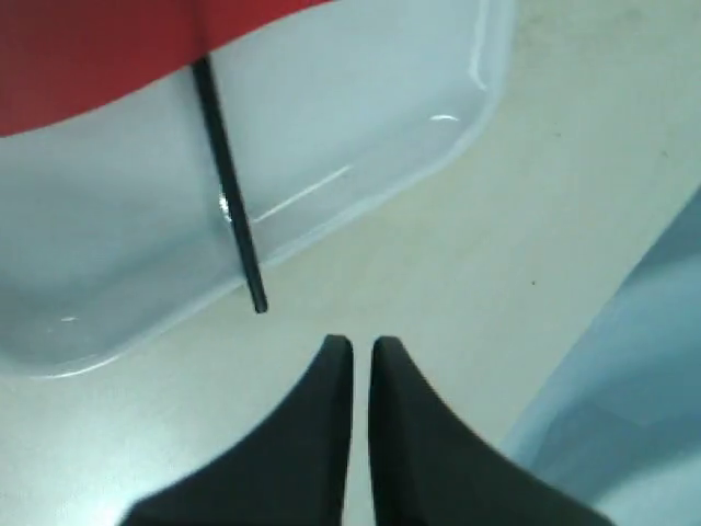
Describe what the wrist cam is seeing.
Dark gripper fingers point at a pale surface with a whitish translucent tray-like item, a thin black rod, something red at the top left and something light blue at the lower right.
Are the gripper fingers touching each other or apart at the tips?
They're slightly apart, with a narrow gap between them.
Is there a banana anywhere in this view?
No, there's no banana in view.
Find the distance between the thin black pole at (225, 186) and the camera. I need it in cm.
Roughly 19.5 cm.
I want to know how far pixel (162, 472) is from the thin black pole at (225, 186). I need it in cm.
Roughly 17.8 cm.
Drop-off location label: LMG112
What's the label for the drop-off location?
LMG112
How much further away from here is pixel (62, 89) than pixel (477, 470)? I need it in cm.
Roughly 7.5 cm.
